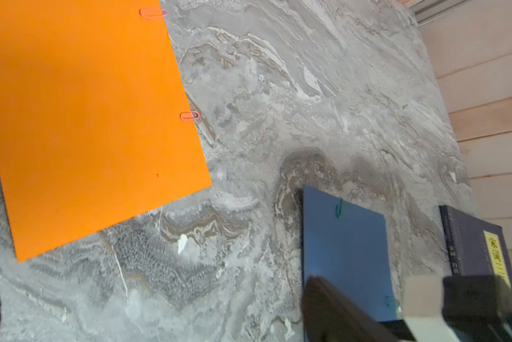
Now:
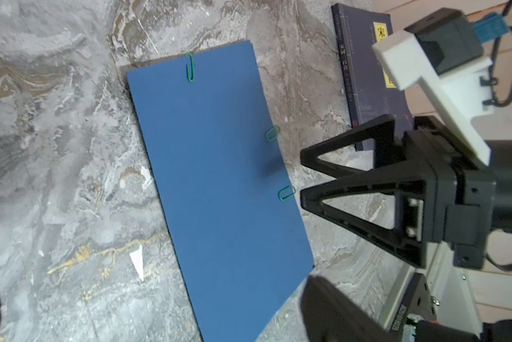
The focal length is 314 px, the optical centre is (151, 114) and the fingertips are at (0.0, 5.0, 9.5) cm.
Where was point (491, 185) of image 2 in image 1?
out of view
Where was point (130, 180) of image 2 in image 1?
[277, 327]
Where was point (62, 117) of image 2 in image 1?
[241, 260]
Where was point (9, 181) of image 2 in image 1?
[207, 301]
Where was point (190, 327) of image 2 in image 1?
out of view
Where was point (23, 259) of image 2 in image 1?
out of view
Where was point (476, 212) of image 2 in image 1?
out of view
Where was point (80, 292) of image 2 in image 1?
out of view
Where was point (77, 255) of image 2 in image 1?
out of view
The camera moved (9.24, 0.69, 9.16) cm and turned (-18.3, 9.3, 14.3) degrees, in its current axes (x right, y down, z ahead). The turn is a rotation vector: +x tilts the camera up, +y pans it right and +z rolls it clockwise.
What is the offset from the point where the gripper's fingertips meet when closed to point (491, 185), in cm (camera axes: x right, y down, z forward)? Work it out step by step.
Match in image 1: out of view, so can't triangulate
Estimated depth: about 18.3 cm
Right of the camera: about 19.9 cm
Down from the camera: about 3.8 cm
From the fingertips = (right, down, depth) - fingertips = (19.9, 3.8, 18.3) - (0.0, 5.0, 9.5) = (19.9, -1.2, 8.8) cm
If I closed now, would that point be between the fingertips? no
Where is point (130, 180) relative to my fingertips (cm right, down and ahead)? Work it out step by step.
Match in image 1: (277, 327)
Lens distortion: small
Without the rotation = (277, 327) rotated by (18.3, -9.3, -14.3) degrees = (238, 173)
Disparity in x = 238 - 130 = 108 px
Pixels from centre = 238 - 151 = 87 px
Depth = (focal length * move right - pixels from centre * move ahead) / disparity = (314 * 9.24 - 87 * 9.16) / 108 = (2901.36 - 796.92) / 108 = 2104.44 / 108 = 19.5 cm
Right of the camera: about -1.3 cm
Down from the camera: about 3.8 cm
From the fingertips = (right, down, depth) - fingertips = (-1.3, 3.8, 19.5) - (0.0, 5.0, 9.5) = (-1.3, -1.2, 10.0) cm
If I closed now, would that point be between the fingertips? no
